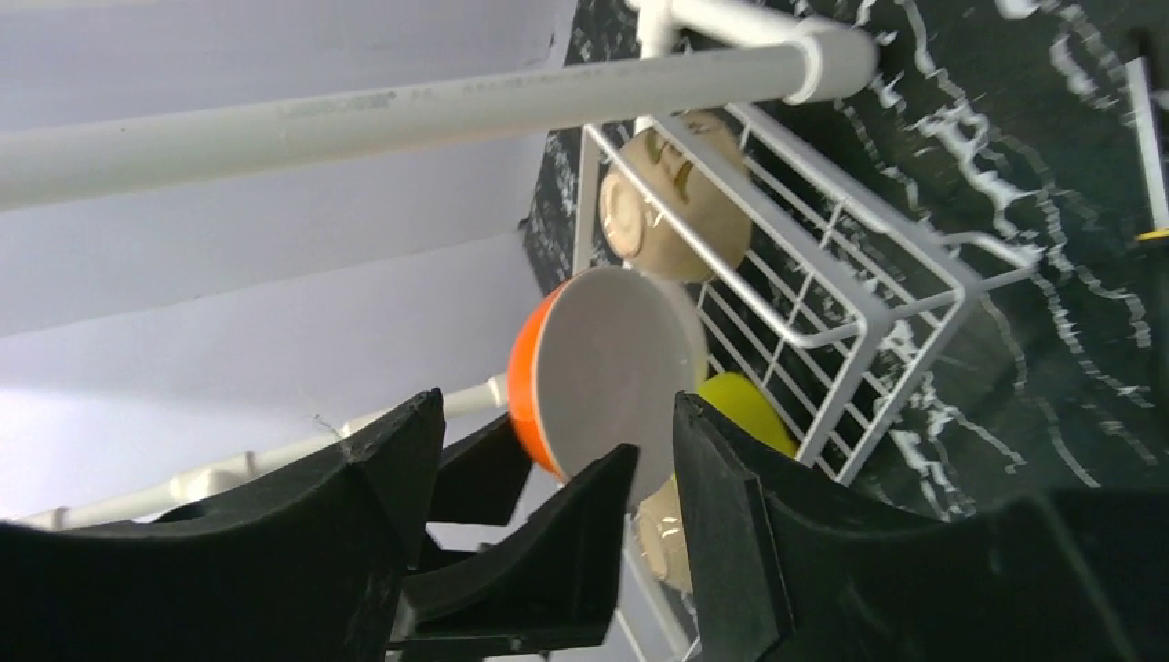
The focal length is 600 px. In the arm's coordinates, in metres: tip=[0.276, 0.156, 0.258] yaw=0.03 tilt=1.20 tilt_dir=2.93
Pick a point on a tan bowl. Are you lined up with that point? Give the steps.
Tan bowl: pixel (643, 240)
Going straight down, the gripper lands at: (1142, 238)
Gap right in the picture ≈ -0.198 m
Gap up in the picture ≈ -0.078 m
Picture right, in the arm's axes = (cos(yaw), sin(yaw)) = (cos(0.03), sin(0.03)) = (1.000, 0.030)
Picture up, in the arm's axes = (-sin(yaw), cos(yaw)) = (-0.030, 1.000)
Move = gap right × picture right + gap up × picture up = -0.198 × (1.000, 0.030) + (-0.078) × (-0.030, 1.000) = (-0.196, -0.084) m
Goal = tip + move = (0.276, 0.156) + (-0.196, -0.084) = (0.080, 0.072) m
Length of the move = √((-0.196)² + (-0.084)²) = 0.213 m
Lined up (within 0.02 m)? 0.213 ≥ 0.02, so no
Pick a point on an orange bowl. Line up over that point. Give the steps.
Orange bowl: pixel (603, 357)
Going straight down, the gripper lands at: (1142, 238)
Gap right in the picture ≈ -0.091 m
Gap up in the picture ≈ -0.070 m
Picture right, in the arm's axes = (cos(yaw), sin(yaw)) = (cos(0.03), sin(0.03)) = (1.000, 0.030)
Picture up, in the arm's axes = (-sin(yaw), cos(yaw)) = (-0.030, 1.000)
Move = gap right × picture right + gap up × picture up = -0.091 × (1.000, 0.030) + (-0.070) × (-0.030, 1.000) = (-0.089, -0.073) m
Goal = tip + move = (0.276, 0.156) + (-0.089, -0.073) = (0.187, 0.083) m
Length of the move = √((-0.089)² + (-0.073)²) = 0.115 m
Lined up before moving (within 0.02 m)? 0.115 ≥ 0.02, so no
